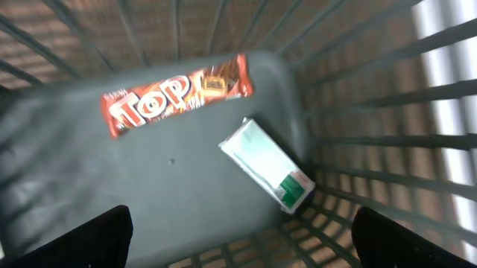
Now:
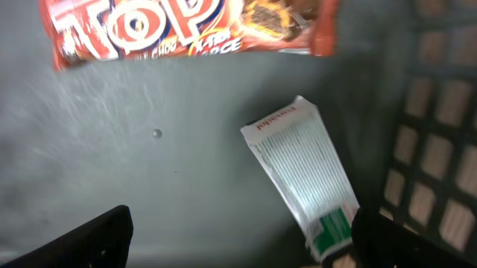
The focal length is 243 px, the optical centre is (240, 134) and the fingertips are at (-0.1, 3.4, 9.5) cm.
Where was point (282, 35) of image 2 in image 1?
[224, 90]
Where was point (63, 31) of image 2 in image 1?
[117, 117]
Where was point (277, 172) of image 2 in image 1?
[246, 162]
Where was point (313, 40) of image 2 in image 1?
[240, 88]
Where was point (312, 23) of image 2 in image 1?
[237, 80]
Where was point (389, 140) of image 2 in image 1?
[307, 126]
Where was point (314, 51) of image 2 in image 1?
[243, 94]
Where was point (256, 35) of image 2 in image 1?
[211, 94]
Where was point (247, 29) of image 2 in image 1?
[206, 92]
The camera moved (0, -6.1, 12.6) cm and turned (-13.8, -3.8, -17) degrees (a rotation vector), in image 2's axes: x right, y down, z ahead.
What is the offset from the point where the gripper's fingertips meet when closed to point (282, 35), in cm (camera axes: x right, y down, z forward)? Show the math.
Same point in image 1: (224, 90)
Lens distortion: small
Corrected for the turn = (224, 90) rotated by (13.8, 3.8, 17) degrees = (263, 26)
Disparity in x = 263 - 282 = -19 px
Pixels from centre = 263 - 240 = 23 px
Depth = (focal length * move right - pixels from centre * move ahead) / disparity = (243 * 0 - 23 * 12.6) / (-19) = (0 - 289.8) / (-19) = -289.8 / (-19) = 15.3 cm
Right of the camera = (x - centre x) * depth / focal length = (282 - 240) * 15.3 / 243 = 2.6 cm
Down from the camera = (y - centre y) * depth / focal length = (35 - 134) * 15.3 / 243 = -6.2 cm
Offset = (right, down, depth) - fingertips = (2.6, -6.2, 15.3) - (-0.1, 3.4, 9.5) = (2.7, -9.6, 5.8) cm
Between the fingers? no
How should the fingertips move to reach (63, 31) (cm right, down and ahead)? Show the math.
Same point in image 1: (117, 117)
Lens distortion: small
Corrected for the turn = (117, 117) rotated by (13.8, 3.8, 17) degrees = (149, 23)
Disparity in x = 149 - 63 = 86 px
Pixels from centre = 149 - 240 = -91 px
Depth = (focal length * move right - pixels from centre * move ahead) / disparity = (243 * 0 - (-91) * 12.6) / 86 = (0 - (-1146.6)) / 86 = 1146.6 / 86 = 13.3 cm
Right of the camera: about -9.8 cm
Down from the camera: about -5.8 cm
Offset = (right, down, depth) - fingertips = (-9.8, -5.8, 13.3) - (-0.1, 3.4, 9.5) = (-9.7, -9.2, 3.8) cm
Between the fingers? no
